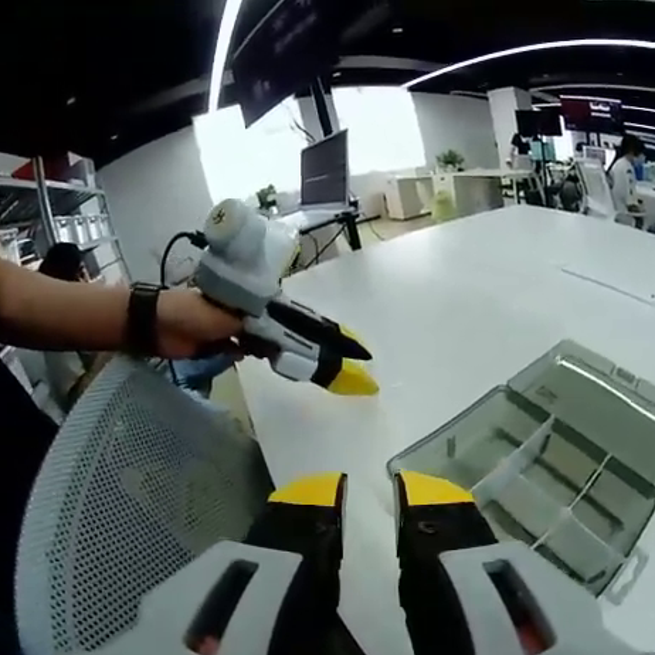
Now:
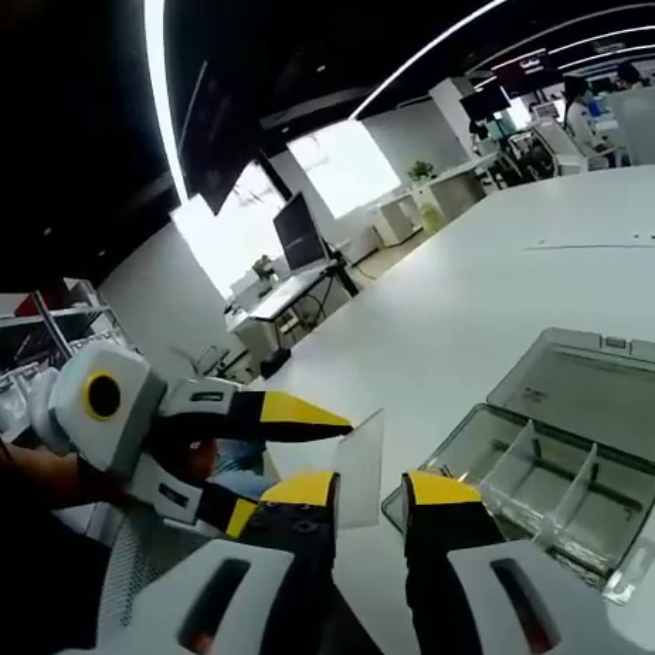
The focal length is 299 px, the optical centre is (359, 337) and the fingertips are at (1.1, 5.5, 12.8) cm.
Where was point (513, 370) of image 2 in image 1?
[533, 365]
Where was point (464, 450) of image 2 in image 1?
[474, 426]
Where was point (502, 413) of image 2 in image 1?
[519, 400]
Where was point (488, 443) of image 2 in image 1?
[492, 429]
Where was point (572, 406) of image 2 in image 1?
[581, 414]
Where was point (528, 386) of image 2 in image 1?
[543, 384]
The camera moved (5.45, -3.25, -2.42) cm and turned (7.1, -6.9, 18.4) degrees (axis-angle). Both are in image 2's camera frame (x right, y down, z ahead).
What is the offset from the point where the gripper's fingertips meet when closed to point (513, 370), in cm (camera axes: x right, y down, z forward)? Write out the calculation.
Same point in image 1: (533, 365)
Lens distortion: too large to triangulate
Depth by eye ≈ 24.7 cm
Right of the camera ≈ 14.1 cm
Down from the camera ≈ 3.1 cm
Offset = (right, down, depth) - fingertips = (14.1, 3.1, 24.7) - (1.1, 5.5, 12.8) = (13.0, -2.4, 11.9) cm
Would closing now pinch that exact spot? no
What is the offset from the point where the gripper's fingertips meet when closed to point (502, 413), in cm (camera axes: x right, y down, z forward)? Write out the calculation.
Same point in image 1: (519, 400)
Lens distortion: too large to triangulate
Depth by eye ≈ 21.2 cm
Right of the camera ≈ 11.3 cm
Down from the camera ≈ 6.0 cm
Offset = (right, down, depth) - fingertips = (11.3, 6.0, 21.2) - (1.1, 5.5, 12.8) = (10.2, 0.5, 8.4) cm
Would closing now pinch that exact spot? no
